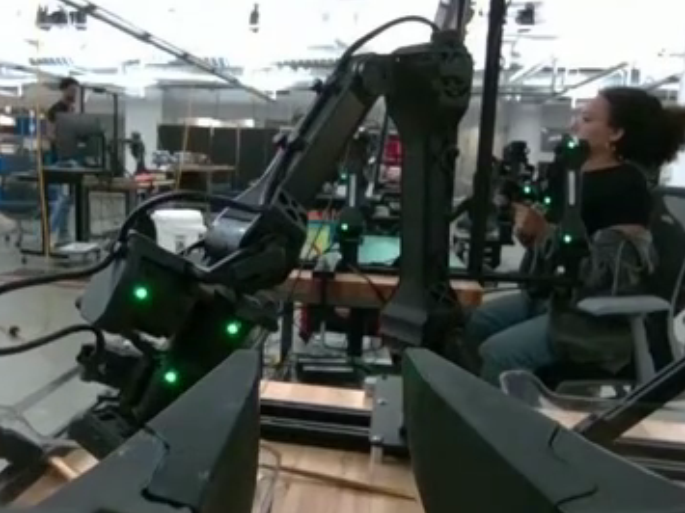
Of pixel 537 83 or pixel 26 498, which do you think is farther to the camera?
pixel 537 83

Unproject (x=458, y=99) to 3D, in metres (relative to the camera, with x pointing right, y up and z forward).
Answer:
(0.106, 0.146, 0.599)

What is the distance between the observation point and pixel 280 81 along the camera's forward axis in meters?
5.576

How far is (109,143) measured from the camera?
5.450 m

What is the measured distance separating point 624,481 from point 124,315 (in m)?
0.424

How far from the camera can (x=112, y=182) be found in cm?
551.3

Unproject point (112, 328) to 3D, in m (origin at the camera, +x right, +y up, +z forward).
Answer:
(-0.169, -0.053, 0.444)

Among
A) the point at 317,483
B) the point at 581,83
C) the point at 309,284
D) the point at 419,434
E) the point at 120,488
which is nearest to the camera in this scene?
the point at 120,488

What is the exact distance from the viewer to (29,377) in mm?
3044

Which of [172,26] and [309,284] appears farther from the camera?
[172,26]

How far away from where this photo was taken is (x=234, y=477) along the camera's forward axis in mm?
74

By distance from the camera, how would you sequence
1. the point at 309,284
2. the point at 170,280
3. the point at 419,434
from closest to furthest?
the point at 419,434
the point at 170,280
the point at 309,284

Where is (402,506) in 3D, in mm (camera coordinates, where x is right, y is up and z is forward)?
(52, -224, 562)

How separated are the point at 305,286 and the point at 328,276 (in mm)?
67

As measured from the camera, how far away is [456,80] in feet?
1.945

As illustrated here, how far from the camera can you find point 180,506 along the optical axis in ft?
0.181

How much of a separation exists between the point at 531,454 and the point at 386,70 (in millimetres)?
532

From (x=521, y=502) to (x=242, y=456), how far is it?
3.5 centimetres

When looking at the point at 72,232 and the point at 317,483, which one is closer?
the point at 317,483

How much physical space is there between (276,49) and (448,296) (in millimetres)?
5156

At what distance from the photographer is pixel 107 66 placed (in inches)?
212.79

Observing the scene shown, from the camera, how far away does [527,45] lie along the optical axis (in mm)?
5297

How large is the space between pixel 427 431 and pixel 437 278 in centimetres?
55.2
